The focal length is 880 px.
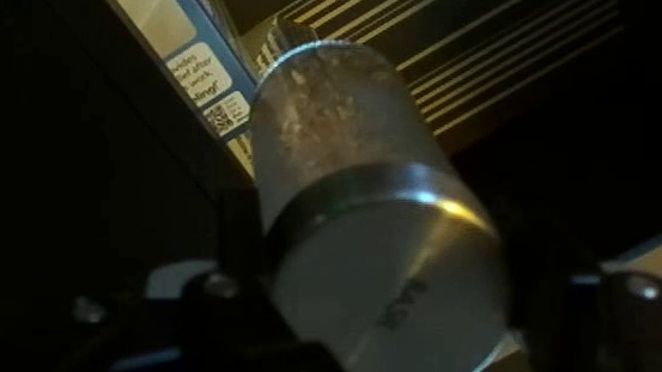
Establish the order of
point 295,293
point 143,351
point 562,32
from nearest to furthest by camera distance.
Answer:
point 143,351
point 295,293
point 562,32

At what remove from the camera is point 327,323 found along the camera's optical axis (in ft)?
0.504

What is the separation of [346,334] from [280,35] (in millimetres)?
395

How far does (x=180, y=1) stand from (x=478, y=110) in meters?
0.317

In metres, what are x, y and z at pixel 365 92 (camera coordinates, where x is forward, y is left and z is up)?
(0.184, -0.007, 0.019)

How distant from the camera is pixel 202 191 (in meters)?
0.355

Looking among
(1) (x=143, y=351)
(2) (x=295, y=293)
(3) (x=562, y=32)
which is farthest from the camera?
(3) (x=562, y=32)

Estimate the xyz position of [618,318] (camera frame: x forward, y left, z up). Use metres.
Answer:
(0.125, -0.038, -0.018)

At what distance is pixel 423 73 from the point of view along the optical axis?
599mm

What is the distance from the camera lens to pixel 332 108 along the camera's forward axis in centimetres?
17.7

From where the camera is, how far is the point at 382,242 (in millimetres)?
149

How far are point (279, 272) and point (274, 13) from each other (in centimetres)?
40.6

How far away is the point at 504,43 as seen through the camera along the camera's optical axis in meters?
0.603

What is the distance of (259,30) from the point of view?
1.750 ft

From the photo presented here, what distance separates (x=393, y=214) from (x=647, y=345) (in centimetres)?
4.7

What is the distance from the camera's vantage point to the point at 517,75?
0.624 m

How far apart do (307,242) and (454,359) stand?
0.037m

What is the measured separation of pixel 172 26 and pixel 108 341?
10.79 inches

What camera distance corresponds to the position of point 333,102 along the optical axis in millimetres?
180

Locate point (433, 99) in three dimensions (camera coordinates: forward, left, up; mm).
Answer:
(615, -69, 60)

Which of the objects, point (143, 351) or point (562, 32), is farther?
point (562, 32)
